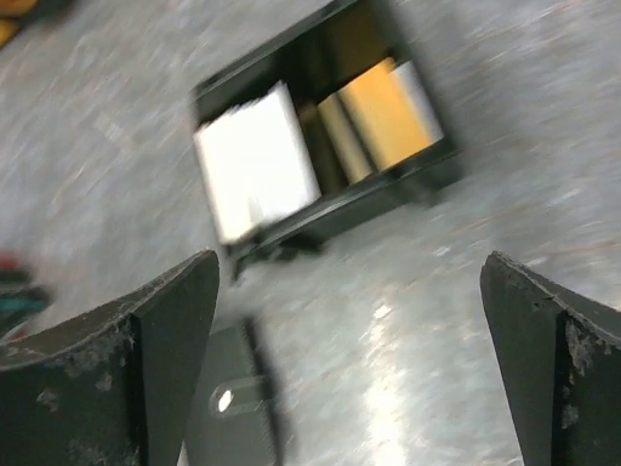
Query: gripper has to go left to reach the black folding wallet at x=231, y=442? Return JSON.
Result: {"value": true}
